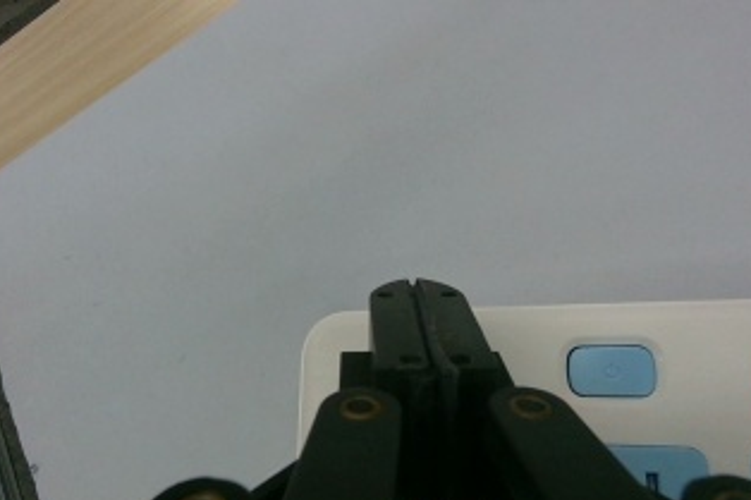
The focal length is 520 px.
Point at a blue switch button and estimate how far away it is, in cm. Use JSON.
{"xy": [611, 369], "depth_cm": 11.5}
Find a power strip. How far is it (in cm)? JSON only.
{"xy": [721, 388], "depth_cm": 10.9}
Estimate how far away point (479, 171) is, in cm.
16.6
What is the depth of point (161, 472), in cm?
17.0
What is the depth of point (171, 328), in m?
0.18
